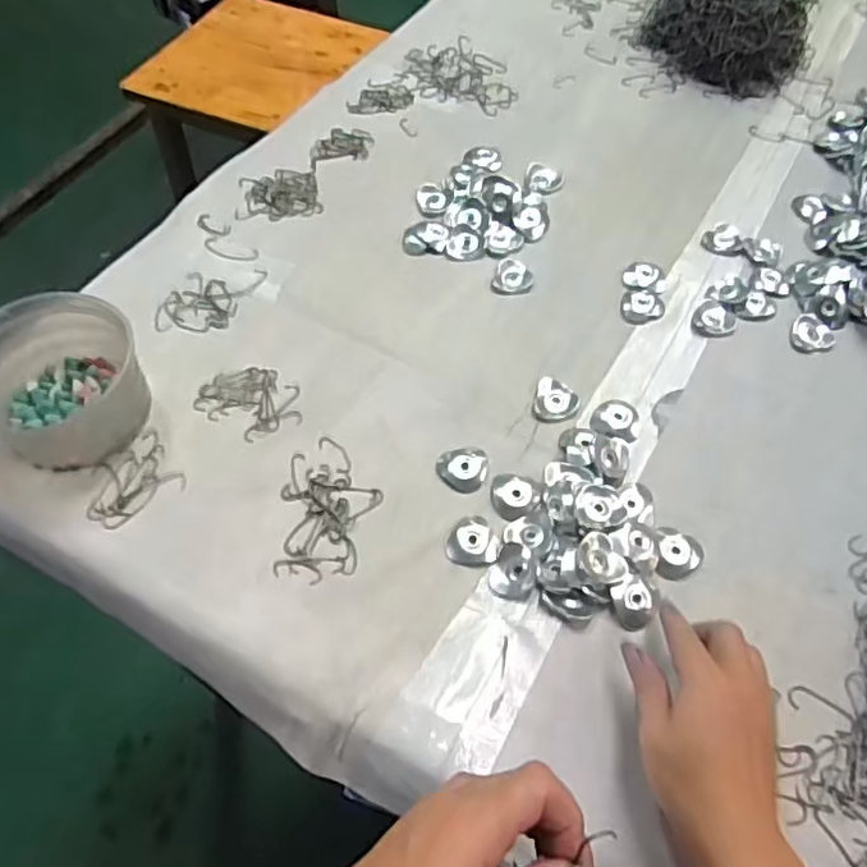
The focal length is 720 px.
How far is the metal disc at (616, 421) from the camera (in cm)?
55.4
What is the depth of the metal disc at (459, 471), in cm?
52.5
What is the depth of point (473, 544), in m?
0.489
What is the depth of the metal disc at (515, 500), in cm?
51.4
